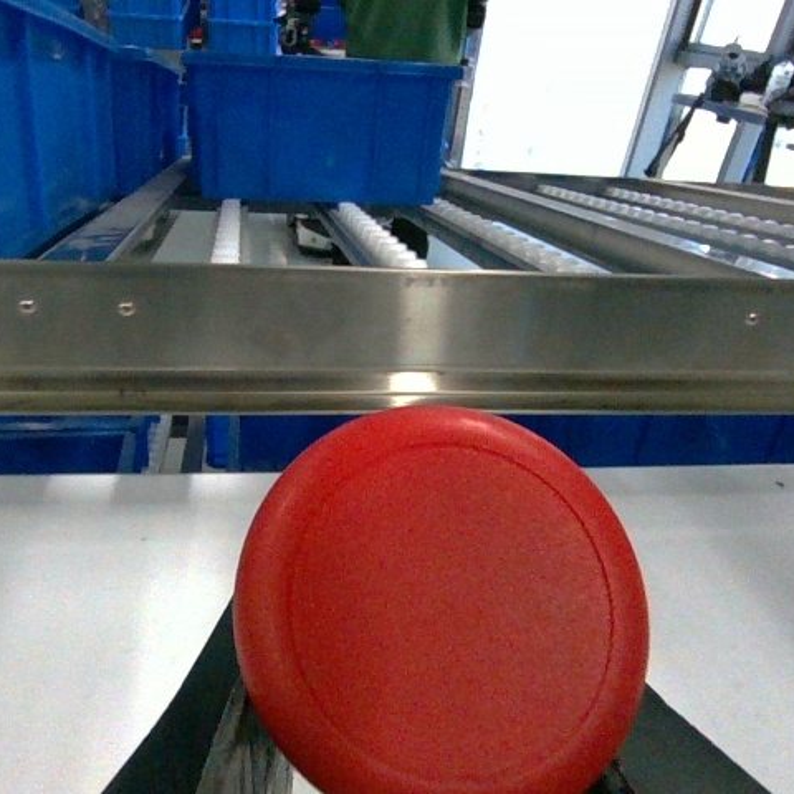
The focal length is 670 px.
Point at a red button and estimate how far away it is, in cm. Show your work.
Pixel: (442, 604)
Edge pixels: (234, 600), (645, 600)
Size in pixels = 645 - 234 = 411 px
Physical size ≈ 3.9 cm
Depth = focal length · physical size / size in pixels = 670 · 3.9 / 411 = 6.4 cm
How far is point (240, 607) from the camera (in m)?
0.064
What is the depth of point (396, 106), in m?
0.829
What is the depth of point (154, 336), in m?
0.405
